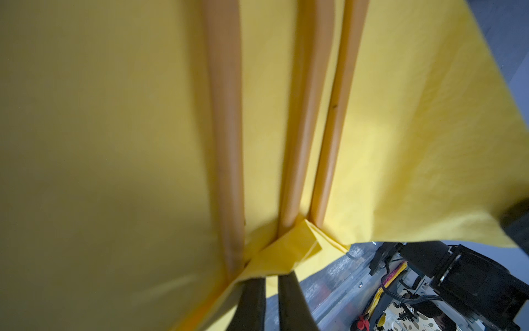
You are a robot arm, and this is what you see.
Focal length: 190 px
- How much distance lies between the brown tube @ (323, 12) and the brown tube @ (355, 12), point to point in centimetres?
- ~1.6 centimeters
